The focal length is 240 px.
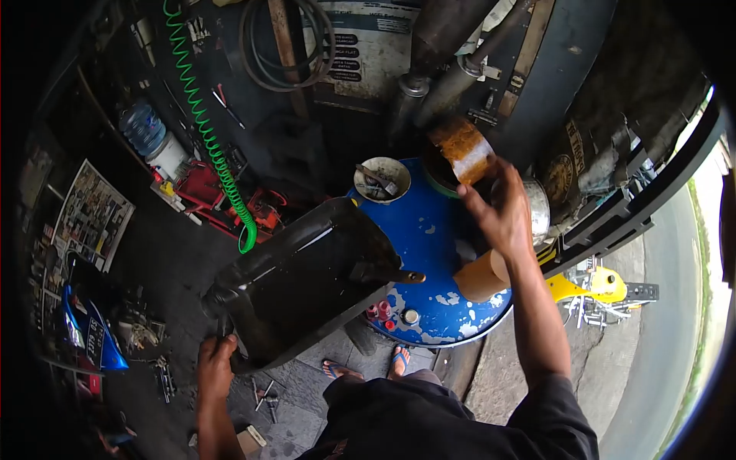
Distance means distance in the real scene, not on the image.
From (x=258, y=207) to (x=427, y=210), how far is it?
0.812 meters

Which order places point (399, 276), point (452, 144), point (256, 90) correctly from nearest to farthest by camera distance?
point (399, 276)
point (452, 144)
point (256, 90)

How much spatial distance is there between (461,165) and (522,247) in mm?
280

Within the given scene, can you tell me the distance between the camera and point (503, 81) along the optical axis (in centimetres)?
46.9

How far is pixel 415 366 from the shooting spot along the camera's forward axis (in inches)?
47.06

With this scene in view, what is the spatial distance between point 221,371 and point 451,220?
661 millimetres

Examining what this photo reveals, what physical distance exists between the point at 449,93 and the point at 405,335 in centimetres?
58.6

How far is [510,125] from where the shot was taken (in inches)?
22.34

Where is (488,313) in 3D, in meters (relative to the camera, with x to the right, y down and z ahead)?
(0.289, 0.225, 0.554)

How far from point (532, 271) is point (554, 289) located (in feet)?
2.710

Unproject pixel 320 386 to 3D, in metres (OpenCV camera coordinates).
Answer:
(-0.348, 0.926, 1.130)

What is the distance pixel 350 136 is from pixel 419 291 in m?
0.572

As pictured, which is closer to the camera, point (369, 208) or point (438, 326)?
point (438, 326)

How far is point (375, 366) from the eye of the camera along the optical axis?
1.186 m

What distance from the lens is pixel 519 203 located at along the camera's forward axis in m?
0.268

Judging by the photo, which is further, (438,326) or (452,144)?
(438,326)

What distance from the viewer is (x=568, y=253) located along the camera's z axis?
459mm

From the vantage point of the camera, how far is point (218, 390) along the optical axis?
0.744ft

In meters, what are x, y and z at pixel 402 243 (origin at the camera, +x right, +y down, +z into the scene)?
(0.062, 0.040, 0.642)

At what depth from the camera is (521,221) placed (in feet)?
0.877

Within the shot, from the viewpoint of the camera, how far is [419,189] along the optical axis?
2.375ft

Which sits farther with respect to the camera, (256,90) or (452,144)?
(256,90)

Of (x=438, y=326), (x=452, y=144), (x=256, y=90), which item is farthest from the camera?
(x=256, y=90)
